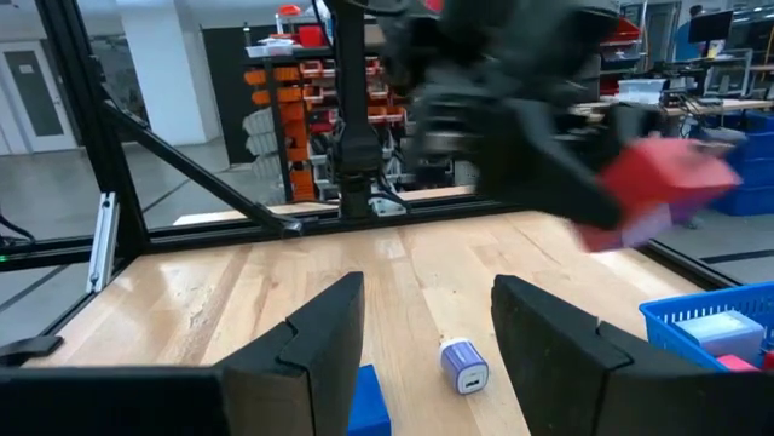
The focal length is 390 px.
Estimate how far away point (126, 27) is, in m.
4.416
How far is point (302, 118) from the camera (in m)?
2.436
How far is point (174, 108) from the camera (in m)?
4.748
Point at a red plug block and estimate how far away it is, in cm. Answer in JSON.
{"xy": [665, 179], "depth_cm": 17.3}
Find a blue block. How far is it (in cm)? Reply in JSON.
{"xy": [369, 417], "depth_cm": 28.5}
